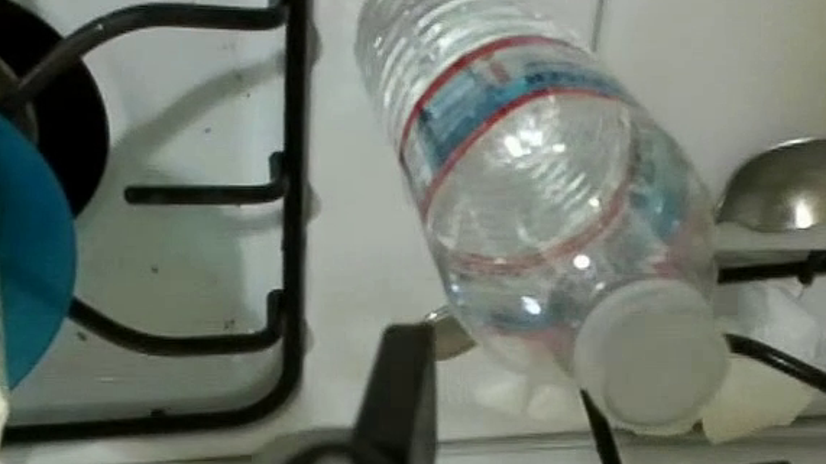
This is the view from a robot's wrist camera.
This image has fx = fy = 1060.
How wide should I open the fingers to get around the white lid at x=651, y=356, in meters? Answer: 0.028 m.
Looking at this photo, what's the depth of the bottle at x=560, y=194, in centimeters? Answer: 21.1 cm.
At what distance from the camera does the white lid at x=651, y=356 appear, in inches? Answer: 7.8 in.
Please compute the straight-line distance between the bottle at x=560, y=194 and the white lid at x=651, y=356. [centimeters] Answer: 3.7 cm.
